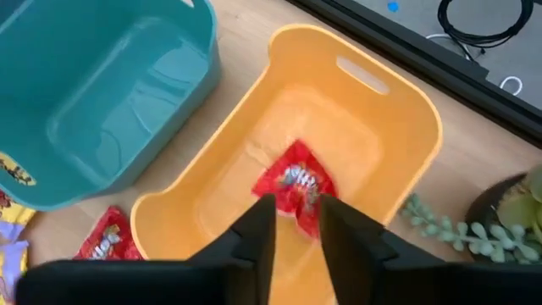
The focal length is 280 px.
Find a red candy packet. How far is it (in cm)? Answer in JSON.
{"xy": [296, 179], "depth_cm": 23.8}
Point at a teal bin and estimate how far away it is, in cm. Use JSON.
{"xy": [110, 62], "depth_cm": 29.0}
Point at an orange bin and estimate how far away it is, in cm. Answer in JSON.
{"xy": [367, 126], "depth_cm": 25.5}
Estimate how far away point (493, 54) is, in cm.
113.6
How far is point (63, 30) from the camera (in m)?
0.25
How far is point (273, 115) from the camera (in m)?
0.27
